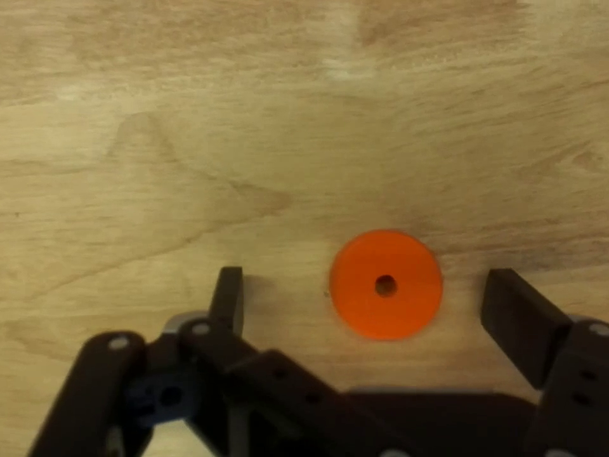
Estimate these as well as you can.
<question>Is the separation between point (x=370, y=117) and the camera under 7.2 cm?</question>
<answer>No.</answer>
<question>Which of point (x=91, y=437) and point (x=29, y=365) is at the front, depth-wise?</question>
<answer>Point (x=91, y=437).</answer>
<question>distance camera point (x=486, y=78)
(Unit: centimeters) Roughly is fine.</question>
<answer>16 cm.</answer>
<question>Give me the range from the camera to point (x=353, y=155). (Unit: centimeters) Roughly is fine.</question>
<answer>16 cm.</answer>
